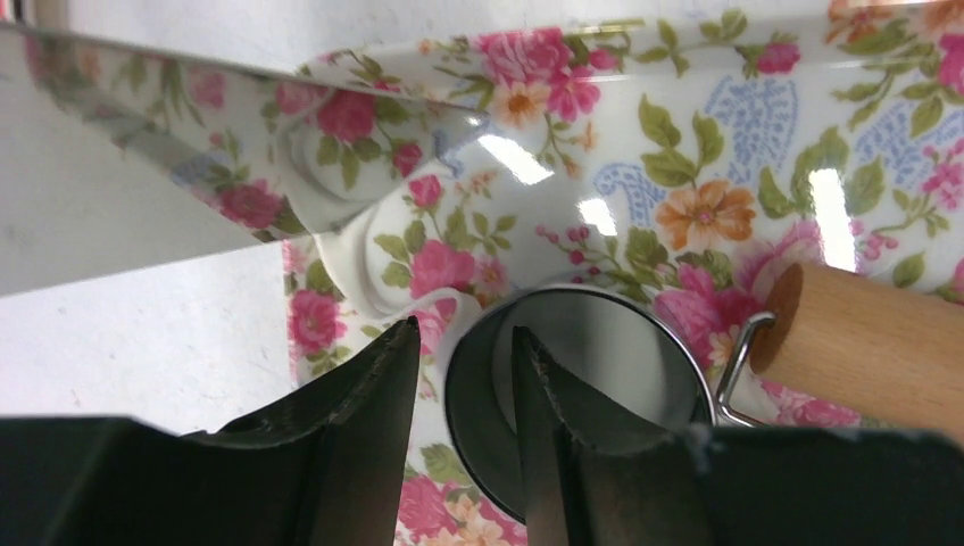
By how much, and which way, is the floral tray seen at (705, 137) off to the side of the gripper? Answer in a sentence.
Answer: My estimate is 6.8 centimeters right.
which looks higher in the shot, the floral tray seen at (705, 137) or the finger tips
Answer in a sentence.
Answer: In the shot, the floral tray seen at (705, 137) appears higher than the finger tips.
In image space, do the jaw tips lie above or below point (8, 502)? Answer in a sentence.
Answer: The jaw tips appear above point (8, 502) in the picture.
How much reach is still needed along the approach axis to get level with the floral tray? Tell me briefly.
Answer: 3.6 centimeters ahead.
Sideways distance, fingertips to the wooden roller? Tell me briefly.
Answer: 9.0 centimeters right or so.
